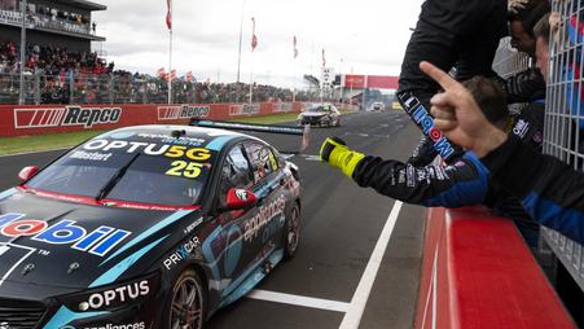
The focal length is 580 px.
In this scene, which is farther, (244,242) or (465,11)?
(244,242)

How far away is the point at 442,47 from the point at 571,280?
148cm

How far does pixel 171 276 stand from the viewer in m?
3.48

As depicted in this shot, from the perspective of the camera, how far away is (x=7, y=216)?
12.5ft

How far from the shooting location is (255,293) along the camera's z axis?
513 cm

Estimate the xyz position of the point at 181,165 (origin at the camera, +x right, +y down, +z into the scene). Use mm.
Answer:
(-893, 5, 4675)

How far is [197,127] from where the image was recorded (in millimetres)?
5978

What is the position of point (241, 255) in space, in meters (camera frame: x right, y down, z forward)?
(-0.41, 0.74, 4.70)

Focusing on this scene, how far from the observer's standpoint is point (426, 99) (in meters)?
3.47

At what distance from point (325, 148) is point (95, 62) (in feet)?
165

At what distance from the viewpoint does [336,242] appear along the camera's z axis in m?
7.08

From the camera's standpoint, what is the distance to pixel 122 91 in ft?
88.3

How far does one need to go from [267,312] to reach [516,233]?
2.26 metres

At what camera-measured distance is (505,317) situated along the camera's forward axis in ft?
6.24

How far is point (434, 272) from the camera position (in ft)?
10.6

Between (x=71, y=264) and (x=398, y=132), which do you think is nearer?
(x=71, y=264)

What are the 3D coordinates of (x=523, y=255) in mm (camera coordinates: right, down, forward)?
(1052, 415, 2652)

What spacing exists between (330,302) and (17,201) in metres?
2.65

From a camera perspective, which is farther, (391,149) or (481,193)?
(391,149)

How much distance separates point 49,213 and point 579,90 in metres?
3.28

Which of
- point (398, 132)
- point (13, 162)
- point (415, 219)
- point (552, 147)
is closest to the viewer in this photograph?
point (552, 147)

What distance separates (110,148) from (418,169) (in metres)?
2.99

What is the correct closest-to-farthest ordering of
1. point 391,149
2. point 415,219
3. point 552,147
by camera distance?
point 552,147 → point 415,219 → point 391,149
